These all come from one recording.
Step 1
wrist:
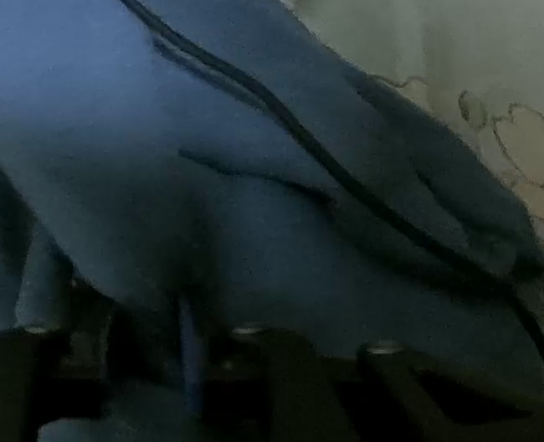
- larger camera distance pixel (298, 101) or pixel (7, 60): pixel (298, 101)
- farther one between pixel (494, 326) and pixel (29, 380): pixel (494, 326)
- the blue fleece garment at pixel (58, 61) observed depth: 7.3 in
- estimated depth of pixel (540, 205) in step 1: 11.1 in
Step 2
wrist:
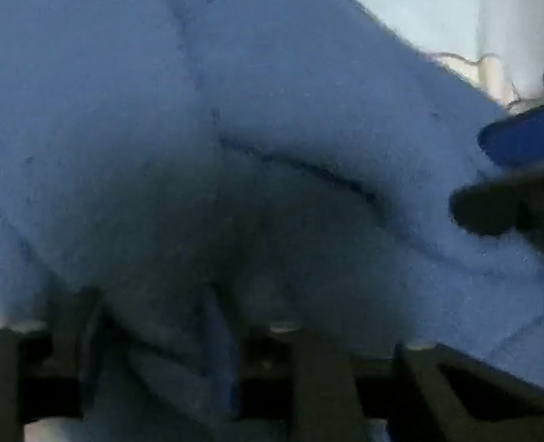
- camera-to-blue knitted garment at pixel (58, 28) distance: 7.9 in
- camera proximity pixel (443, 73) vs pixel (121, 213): pixel (121, 213)
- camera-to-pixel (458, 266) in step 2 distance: 7.7 in
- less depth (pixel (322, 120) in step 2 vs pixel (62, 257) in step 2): pixel (62, 257) in step 2
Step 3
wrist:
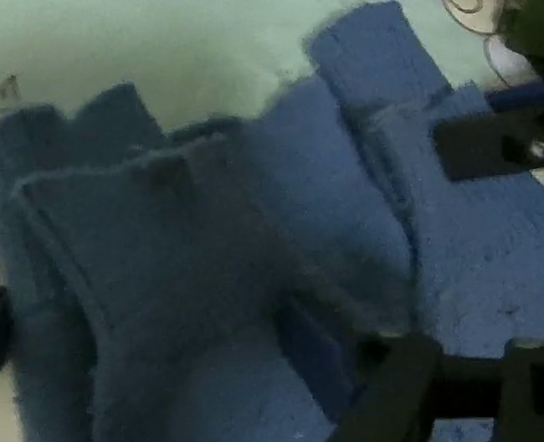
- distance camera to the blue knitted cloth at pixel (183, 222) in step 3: 5.4 in
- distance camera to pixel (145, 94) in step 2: 7.5 in
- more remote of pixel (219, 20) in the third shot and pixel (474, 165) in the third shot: pixel (219, 20) in the third shot
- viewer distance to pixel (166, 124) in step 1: 7.6 in
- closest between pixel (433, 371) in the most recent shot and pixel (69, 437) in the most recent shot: pixel (433, 371) in the most recent shot
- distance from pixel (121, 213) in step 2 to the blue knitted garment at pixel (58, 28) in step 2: 3.1 in
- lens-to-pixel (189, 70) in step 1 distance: 8.0 in
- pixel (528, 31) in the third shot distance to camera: 10.3 in
